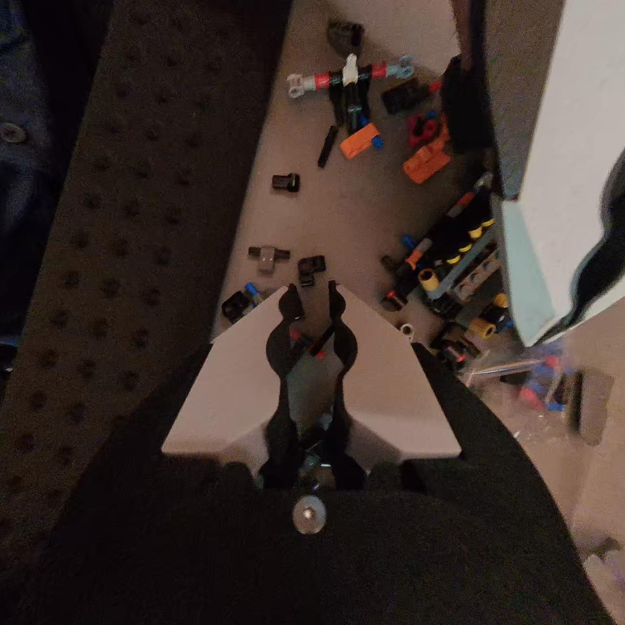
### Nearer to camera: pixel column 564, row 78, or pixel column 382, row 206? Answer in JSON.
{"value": "pixel column 564, row 78"}

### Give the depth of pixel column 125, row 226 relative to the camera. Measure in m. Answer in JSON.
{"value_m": 0.15}

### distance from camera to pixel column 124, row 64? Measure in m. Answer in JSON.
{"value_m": 0.16}

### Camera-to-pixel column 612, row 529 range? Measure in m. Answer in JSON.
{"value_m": 0.15}

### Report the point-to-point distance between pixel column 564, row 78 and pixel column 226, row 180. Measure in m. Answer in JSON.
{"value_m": 0.14}

